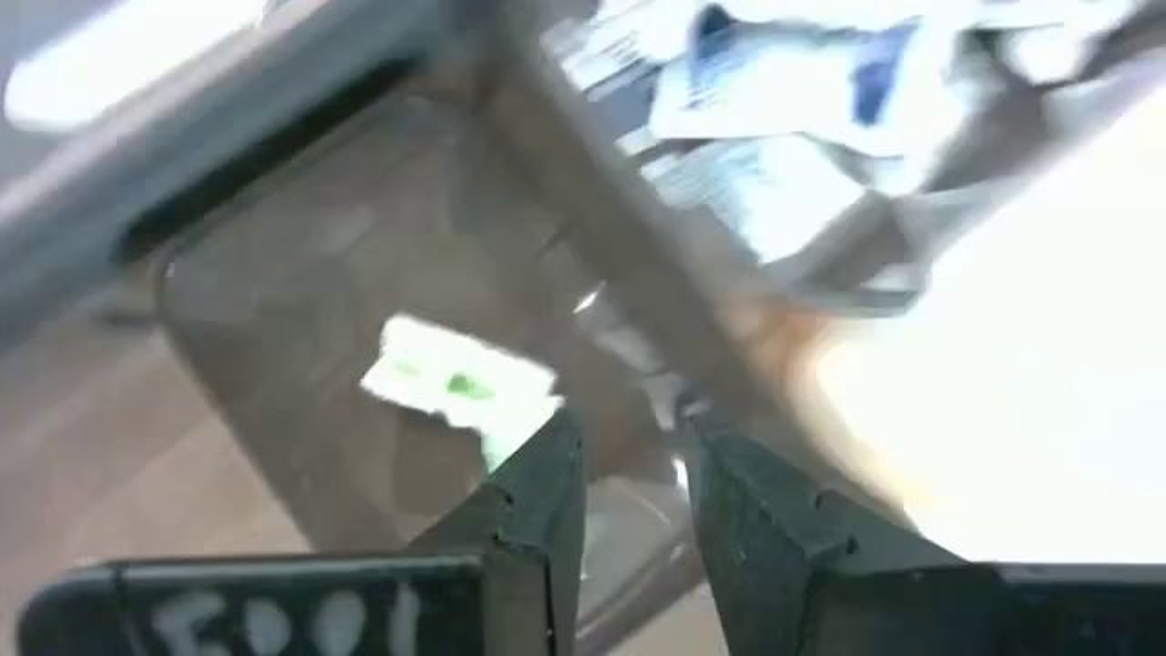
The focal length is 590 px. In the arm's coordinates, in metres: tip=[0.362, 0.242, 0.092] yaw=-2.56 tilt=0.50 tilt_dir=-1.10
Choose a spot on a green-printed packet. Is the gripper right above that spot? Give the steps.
Green-printed packet: pixel (456, 379)
Where the gripper would land: (606, 433)
Error right in the picture ~ -0.046 m
Error up in the picture ~ 0.016 m
Picture right, in the arm's axes = (cos(yaw), sin(yaw)) = (cos(-2.56), sin(-2.56)) = (-0.836, -0.549)
Picture up, in the arm's axes = (-sin(yaw), cos(yaw)) = (0.549, -0.836)
Move = error right * picture right + error up * picture up = -0.046 * (-0.836, -0.549) + 0.016 * (0.549, -0.836) = (0.047, 0.012) m
Goal = tip + move = (0.362, 0.242) + (0.047, 0.012) = (0.409, 0.254) m
Length of the move = sqrt(0.047**2 + 0.012**2) = 0.049 m
Lined up (within 0.02 m)? 0.049 >= 0.02, so no
